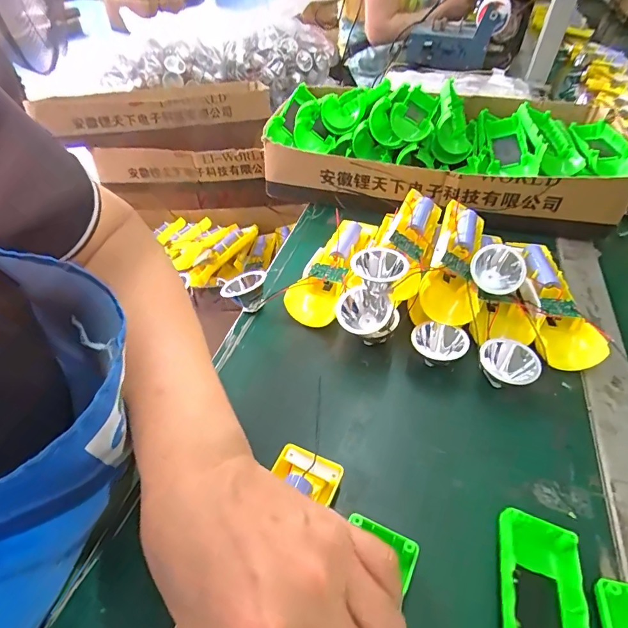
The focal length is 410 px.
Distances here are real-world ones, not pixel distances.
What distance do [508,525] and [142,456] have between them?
0.205 meters

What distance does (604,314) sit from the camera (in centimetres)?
39.1

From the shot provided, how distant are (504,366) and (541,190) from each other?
22.2cm

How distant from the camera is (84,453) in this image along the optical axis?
17.9 cm

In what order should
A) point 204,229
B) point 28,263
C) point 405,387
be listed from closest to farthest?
point 28,263, point 405,387, point 204,229

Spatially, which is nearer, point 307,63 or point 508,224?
point 508,224

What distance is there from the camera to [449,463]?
0.287 m

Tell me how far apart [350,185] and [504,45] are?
2.723ft

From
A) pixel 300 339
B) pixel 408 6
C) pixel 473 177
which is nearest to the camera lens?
pixel 300 339

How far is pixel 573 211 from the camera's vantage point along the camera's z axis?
17.88 inches

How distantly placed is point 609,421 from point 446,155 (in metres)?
0.345

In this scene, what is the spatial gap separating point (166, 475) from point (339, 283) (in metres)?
0.233

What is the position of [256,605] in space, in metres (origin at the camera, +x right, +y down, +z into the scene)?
(-0.021, 0.104, 0.148)

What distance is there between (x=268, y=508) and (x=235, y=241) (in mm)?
581

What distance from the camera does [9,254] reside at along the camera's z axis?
182 millimetres

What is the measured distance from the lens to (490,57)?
3.648ft

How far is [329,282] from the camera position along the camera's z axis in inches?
15.47

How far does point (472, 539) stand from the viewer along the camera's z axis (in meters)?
0.256

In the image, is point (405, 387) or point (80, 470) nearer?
point (80, 470)

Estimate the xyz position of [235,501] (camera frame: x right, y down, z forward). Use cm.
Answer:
(-3.4, 8.2, 18.1)

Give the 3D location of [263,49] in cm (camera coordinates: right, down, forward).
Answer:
(-12.8, -67.4, 105.7)

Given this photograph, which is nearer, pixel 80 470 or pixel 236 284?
pixel 80 470

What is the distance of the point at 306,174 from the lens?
0.508 meters
